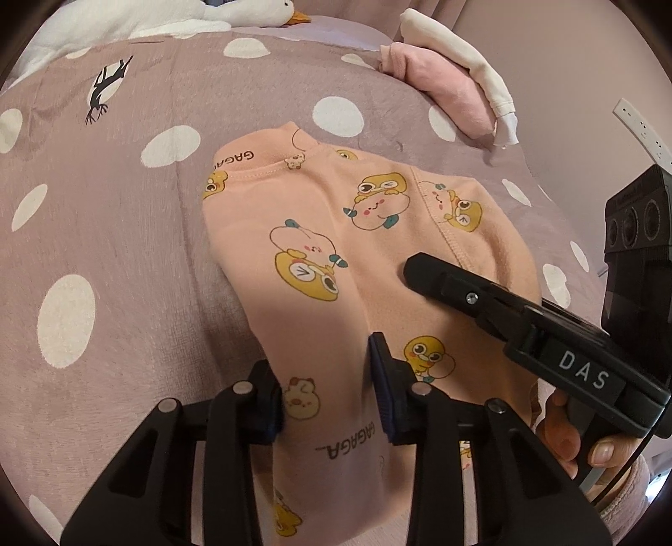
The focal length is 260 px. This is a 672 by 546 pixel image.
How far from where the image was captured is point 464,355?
11.2 cm

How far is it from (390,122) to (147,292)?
319mm

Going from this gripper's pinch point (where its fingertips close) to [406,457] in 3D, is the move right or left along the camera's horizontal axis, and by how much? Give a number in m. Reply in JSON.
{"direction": "right", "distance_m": 0.031}

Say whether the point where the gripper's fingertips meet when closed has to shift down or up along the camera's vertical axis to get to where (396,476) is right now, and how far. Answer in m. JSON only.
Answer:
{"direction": "down", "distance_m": 0.057}

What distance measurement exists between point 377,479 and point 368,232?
121 mm

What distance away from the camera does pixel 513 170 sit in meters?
0.392

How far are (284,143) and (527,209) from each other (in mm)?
382

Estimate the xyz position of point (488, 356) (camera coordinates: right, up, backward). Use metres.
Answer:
(0.076, -0.042, -0.106)

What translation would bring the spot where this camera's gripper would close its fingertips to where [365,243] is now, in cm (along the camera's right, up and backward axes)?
(1.6, 5.0, -0.4)

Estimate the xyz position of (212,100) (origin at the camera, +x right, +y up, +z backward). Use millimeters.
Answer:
(-134, 185, -206)

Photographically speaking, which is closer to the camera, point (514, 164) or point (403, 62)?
point (403, 62)

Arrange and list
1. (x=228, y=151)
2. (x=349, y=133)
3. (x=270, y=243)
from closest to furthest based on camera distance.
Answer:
(x=270, y=243) < (x=228, y=151) < (x=349, y=133)

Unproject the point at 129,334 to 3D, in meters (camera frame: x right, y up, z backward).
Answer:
(-0.119, -0.036, -0.109)

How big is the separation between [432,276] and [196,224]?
0.156 meters

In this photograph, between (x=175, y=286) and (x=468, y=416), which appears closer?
(x=468, y=416)

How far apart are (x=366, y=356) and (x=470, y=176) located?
12.44 inches

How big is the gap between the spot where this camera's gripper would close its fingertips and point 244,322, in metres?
0.053

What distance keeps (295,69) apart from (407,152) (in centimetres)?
17.7

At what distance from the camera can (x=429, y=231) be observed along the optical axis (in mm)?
132

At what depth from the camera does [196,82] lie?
19.7cm

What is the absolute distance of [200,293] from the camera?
0.138 m

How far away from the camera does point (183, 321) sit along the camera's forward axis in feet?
0.412

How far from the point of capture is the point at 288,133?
0.140m

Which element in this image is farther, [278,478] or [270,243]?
[270,243]

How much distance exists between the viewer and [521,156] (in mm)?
448

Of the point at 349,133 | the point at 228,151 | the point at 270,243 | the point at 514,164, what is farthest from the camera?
the point at 514,164

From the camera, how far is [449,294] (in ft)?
0.328
